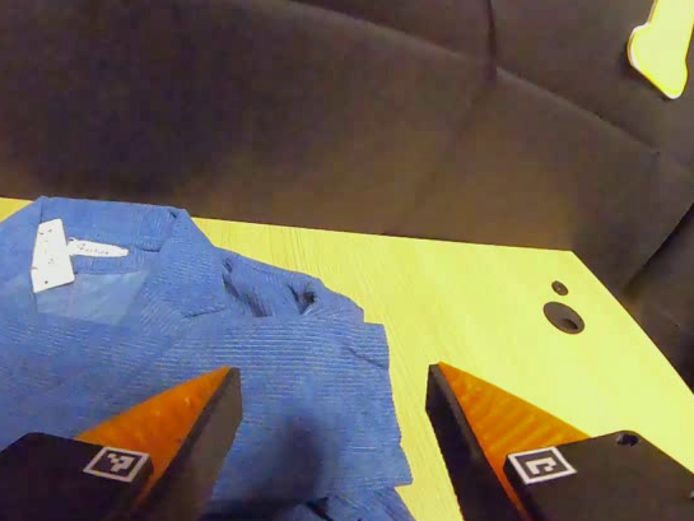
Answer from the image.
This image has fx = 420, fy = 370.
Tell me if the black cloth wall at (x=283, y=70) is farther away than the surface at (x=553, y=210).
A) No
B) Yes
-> A
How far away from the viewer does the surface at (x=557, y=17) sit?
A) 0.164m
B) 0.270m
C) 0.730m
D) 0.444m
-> B
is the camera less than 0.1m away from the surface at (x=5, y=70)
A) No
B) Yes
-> A
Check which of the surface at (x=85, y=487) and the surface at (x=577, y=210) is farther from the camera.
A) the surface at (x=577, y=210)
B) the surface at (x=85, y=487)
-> A
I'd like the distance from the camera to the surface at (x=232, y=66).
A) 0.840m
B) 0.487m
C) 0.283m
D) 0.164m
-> C
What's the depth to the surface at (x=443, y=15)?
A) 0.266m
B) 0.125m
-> A
